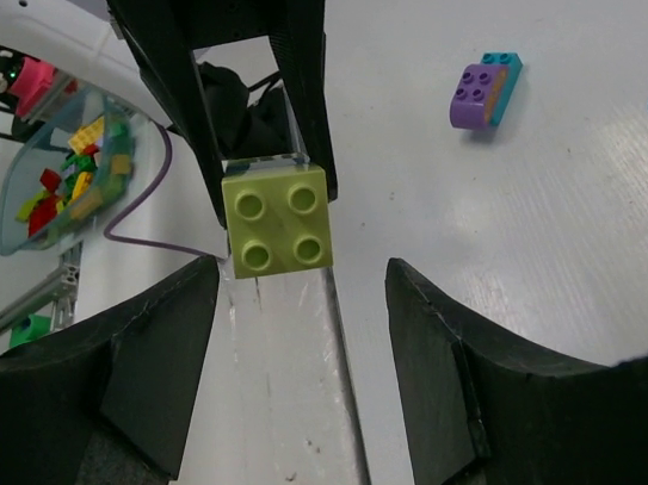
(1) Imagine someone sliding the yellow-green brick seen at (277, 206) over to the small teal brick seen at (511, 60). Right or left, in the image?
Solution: Right
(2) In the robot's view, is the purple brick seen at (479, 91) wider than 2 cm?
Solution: Yes
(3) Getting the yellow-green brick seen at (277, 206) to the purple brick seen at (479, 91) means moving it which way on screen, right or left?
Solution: Right
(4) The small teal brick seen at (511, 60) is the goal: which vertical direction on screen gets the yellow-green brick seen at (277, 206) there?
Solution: Up
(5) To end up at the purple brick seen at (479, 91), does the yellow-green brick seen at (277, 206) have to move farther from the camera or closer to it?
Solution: Farther
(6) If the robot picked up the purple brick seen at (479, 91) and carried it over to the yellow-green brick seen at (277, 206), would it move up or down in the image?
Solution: Down
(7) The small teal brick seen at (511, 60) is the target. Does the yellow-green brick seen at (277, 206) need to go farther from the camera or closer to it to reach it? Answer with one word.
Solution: Farther
